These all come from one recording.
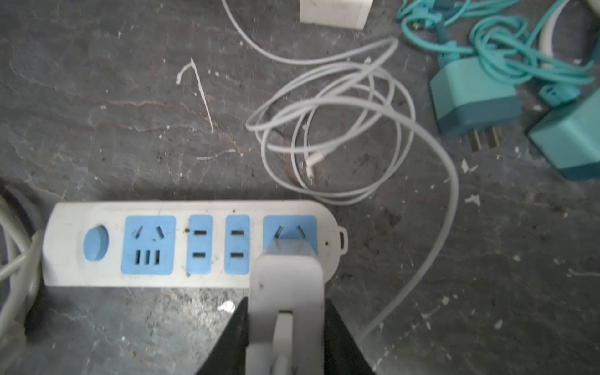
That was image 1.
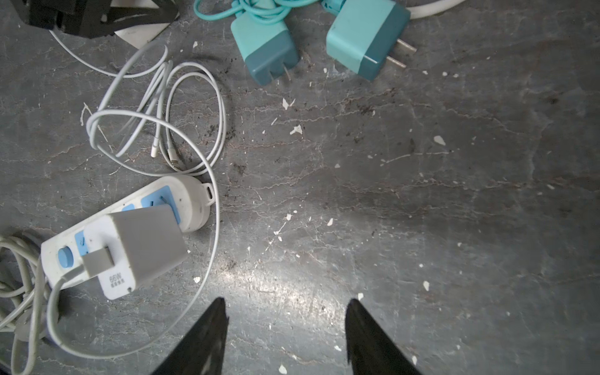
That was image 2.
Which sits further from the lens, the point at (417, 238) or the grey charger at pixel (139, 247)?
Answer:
The point at (417, 238)
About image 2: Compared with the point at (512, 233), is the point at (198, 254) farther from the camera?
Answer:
Yep
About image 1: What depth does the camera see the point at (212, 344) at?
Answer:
14.6 cm
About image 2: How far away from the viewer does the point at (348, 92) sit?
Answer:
17.8 cm
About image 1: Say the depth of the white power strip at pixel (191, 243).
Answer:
12.5 cm
